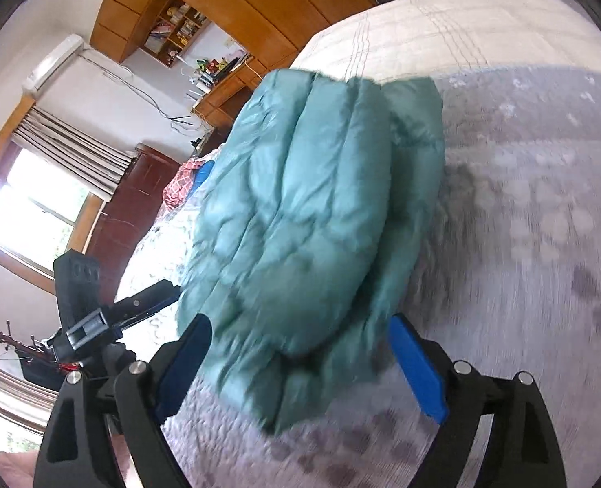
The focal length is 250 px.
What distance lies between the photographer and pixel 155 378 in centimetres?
6.6

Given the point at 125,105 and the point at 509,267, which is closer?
the point at 509,267

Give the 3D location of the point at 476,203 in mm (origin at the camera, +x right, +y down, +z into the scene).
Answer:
(163, -38, 188)

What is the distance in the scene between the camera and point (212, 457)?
0.206 m

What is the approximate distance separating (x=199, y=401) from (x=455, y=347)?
0.952 feet

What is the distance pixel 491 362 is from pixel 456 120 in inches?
10.23

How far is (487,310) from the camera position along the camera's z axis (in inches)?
5.83

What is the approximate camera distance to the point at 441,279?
18.7cm

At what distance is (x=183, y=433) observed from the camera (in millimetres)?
235

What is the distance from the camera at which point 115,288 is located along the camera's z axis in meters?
1.868

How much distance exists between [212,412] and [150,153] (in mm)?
2558

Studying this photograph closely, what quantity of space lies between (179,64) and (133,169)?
1497 millimetres

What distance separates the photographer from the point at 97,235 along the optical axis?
1743mm

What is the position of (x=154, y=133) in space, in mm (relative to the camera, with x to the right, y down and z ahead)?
(-1574, -1212, 2186)

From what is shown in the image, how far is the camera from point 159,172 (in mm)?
2160

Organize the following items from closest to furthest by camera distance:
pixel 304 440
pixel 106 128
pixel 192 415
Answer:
1. pixel 304 440
2. pixel 192 415
3. pixel 106 128

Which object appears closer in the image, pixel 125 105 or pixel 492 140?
pixel 492 140
